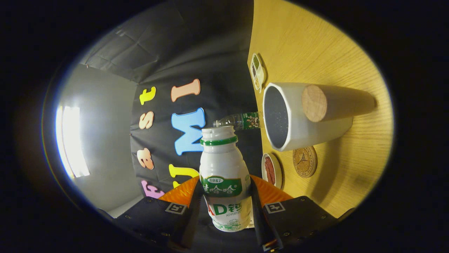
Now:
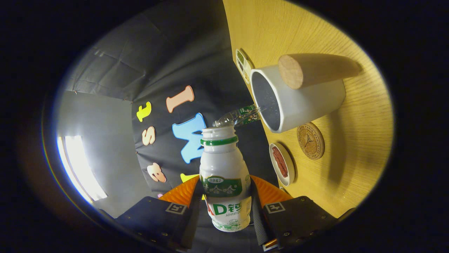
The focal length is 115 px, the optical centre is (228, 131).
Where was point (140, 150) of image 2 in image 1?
[134, 133]
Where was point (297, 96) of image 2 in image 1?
[308, 123]
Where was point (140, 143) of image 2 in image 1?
[136, 126]
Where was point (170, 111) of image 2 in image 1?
[173, 100]
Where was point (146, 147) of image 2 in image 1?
[141, 131]
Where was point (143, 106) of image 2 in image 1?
[147, 90]
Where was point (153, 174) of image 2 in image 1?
[142, 159]
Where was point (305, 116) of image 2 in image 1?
[309, 141]
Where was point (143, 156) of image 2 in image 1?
[136, 139]
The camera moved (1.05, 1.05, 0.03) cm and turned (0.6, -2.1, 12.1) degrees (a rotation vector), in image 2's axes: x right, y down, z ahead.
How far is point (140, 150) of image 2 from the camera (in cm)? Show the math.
Match in image 1: (134, 133)
Lens distortion: too large to triangulate
Depth by eye ≈ 89.0 cm
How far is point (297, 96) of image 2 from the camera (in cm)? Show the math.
Match in image 1: (308, 123)
Lens distortion: too large to triangulate
Depth by eye ≈ 6.9 cm
